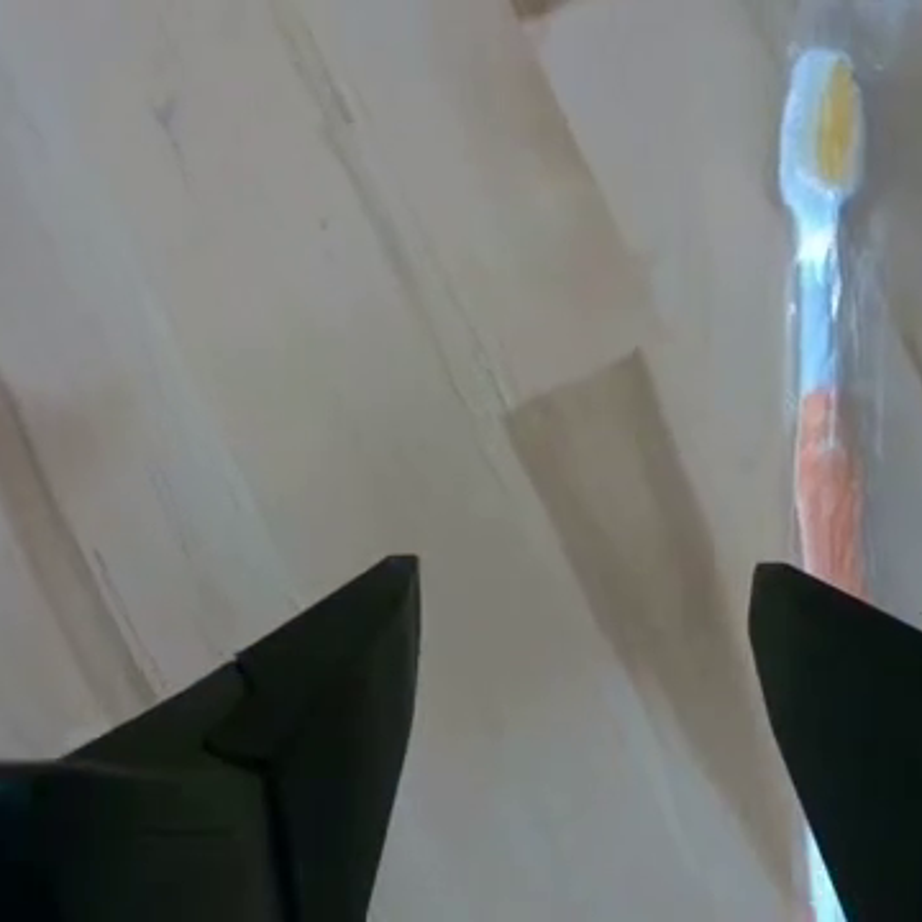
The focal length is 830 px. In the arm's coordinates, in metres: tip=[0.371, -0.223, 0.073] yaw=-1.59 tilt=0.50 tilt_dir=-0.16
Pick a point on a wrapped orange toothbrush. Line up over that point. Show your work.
Wrapped orange toothbrush: pixel (825, 462)
Spot straight below the gripper: (545, 605)
Error right in the image: about 0.057 m
Error up in the image: about 0.028 m
Image right, in the arm's axes = (cos(yaw), sin(yaw)) = (cos(-1.59), sin(-1.59)) = (-0.019, -1.000)
Image up, in the arm's axes = (-sin(yaw), cos(yaw)) = (1.000, -0.019)
Move = error right * image right + error up * image up = 0.057 * (-0.019, -1.000) + 0.028 * (1.000, -0.019) = (0.027, -0.058) m
New position = tip + move = (0.371, -0.223) + (0.027, -0.058) = (0.398, -0.281) m
Length of the move = sqrt(0.027^2 + (-0.058)^2) = 0.064 m
Lined up before moving (within 0.02 m)? 0.064 >= 0.02, so no
